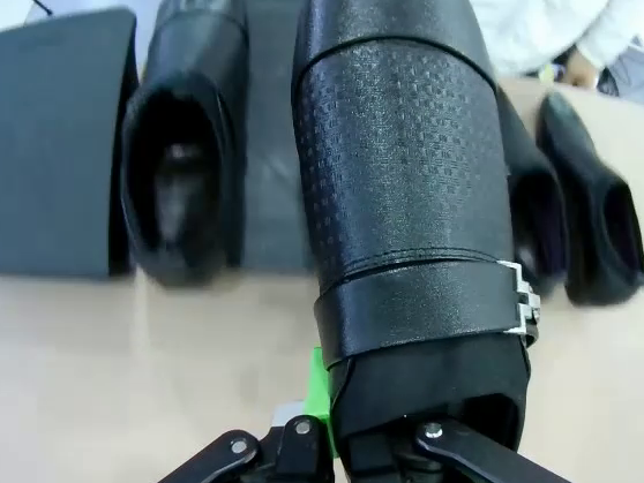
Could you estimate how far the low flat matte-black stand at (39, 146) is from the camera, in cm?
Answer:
31.2 cm
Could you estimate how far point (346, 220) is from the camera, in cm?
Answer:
11.3 cm
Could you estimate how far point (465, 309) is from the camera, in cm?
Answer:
9.8 cm
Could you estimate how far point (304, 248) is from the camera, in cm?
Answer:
33.6 cm
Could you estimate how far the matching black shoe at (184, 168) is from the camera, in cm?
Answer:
26.4 cm
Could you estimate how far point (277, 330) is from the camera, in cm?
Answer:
38.4 cm
